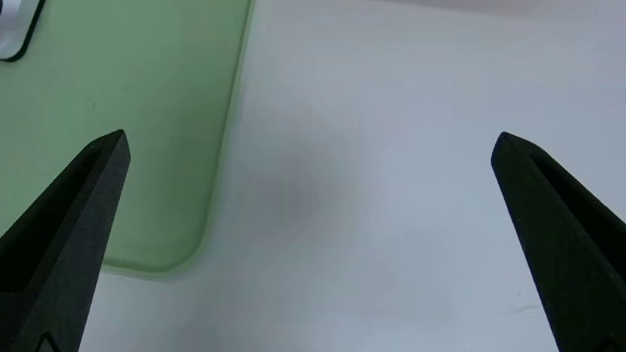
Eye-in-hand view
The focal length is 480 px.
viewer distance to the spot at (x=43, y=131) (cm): 32.3
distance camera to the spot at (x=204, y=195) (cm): 31.6
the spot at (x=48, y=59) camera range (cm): 33.6
